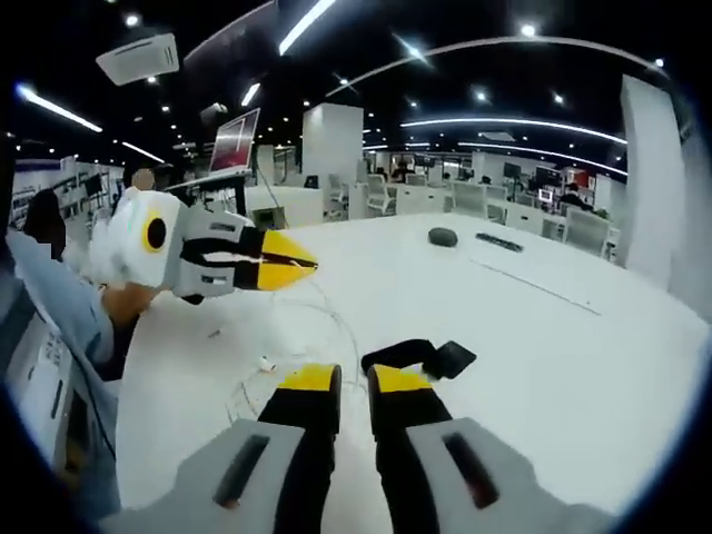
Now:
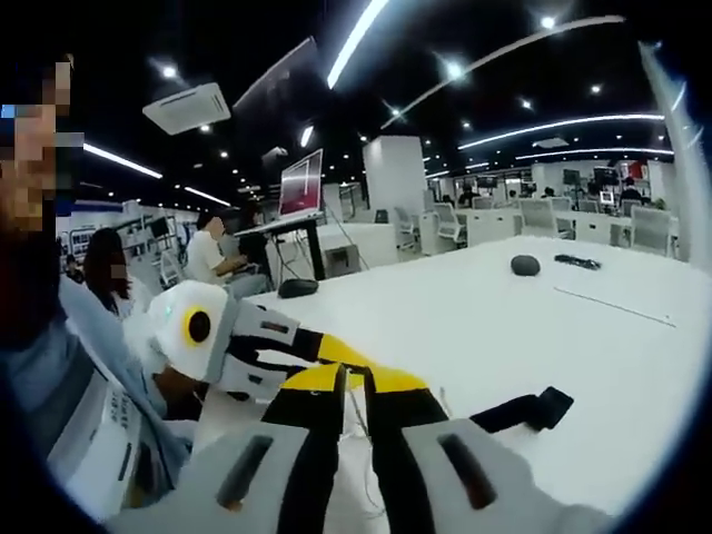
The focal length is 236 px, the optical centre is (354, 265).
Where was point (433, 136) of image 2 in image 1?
[377, 110]
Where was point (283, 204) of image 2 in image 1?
[214, 160]
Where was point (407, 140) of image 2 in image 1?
[350, 110]
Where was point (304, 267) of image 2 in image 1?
hidden
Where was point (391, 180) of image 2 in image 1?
[326, 147]
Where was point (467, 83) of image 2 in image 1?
[425, 66]
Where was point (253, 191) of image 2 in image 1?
[187, 148]
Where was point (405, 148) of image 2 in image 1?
[347, 118]
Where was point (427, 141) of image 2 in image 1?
[370, 114]
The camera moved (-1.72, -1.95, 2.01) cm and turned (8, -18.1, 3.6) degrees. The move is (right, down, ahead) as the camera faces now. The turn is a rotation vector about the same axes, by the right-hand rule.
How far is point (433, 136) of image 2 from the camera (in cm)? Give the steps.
In image 1: (377, 110)
Lens distortion: too large to triangulate
Estimated depth ≈ 443.0 cm
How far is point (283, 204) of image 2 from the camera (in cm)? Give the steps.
In image 1: (214, 160)
Lens distortion: too large to triangulate
Estimated depth ≈ 100.9 cm
